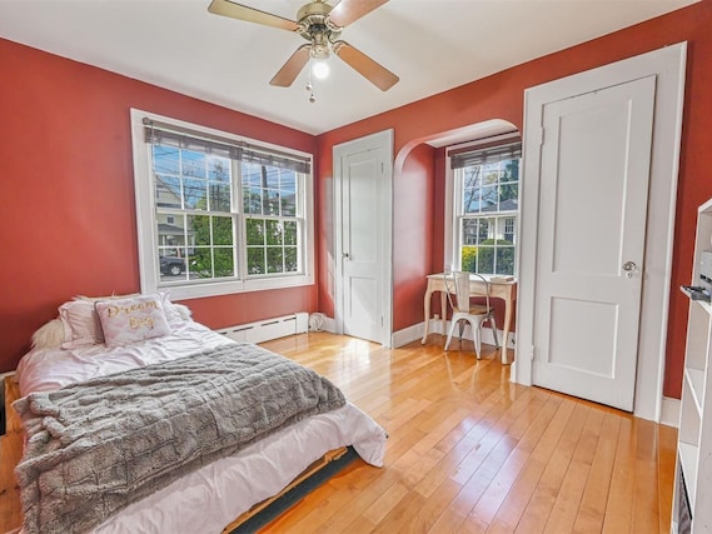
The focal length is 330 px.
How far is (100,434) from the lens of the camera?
1.14m

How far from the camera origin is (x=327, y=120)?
365cm

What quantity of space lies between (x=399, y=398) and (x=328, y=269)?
2097 mm

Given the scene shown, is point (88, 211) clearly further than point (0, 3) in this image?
Yes

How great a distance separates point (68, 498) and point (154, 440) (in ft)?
0.80

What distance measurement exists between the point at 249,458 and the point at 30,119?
9.03 feet

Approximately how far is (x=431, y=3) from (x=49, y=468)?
2669mm

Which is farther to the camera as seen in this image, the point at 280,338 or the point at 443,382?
the point at 280,338

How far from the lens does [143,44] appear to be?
2.26 metres

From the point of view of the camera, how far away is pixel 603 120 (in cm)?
215

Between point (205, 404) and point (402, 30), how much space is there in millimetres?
2388

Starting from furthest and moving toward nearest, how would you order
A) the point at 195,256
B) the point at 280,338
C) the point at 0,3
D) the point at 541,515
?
the point at 280,338 → the point at 195,256 → the point at 0,3 → the point at 541,515

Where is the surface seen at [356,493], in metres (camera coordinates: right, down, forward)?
(0.00, 1.07, 1.55)

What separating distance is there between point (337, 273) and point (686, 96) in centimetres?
328

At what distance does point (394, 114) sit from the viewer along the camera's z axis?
3.35 m

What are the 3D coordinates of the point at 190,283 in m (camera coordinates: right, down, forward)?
(-1.58, 0.16, 3.17)

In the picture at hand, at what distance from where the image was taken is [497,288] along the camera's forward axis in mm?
3098

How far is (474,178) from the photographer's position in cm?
378

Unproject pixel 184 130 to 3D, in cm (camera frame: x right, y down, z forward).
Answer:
(-156, -125, 302)

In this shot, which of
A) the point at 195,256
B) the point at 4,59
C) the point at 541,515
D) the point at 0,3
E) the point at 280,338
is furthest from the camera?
the point at 280,338

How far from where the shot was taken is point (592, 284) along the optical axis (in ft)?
7.41

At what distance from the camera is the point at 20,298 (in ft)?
7.69
